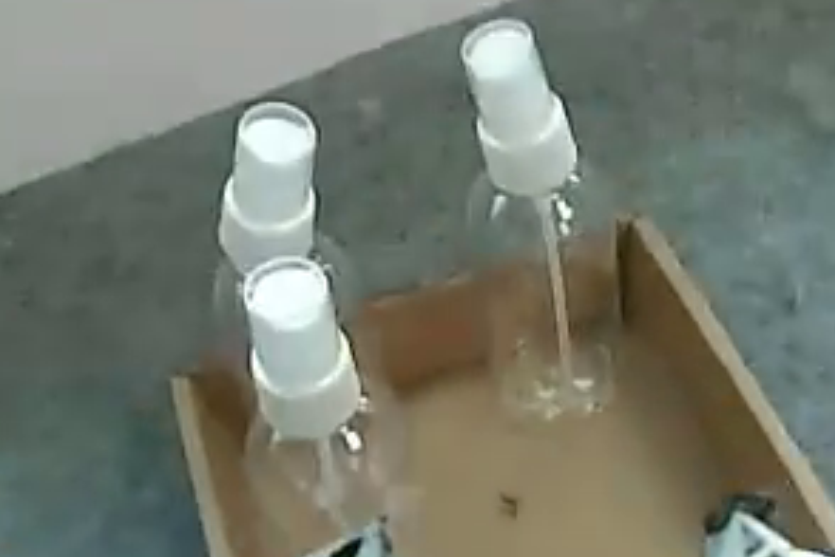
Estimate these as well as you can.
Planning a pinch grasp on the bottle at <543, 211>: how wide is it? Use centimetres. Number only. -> 4.0
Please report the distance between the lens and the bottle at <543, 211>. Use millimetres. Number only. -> 330
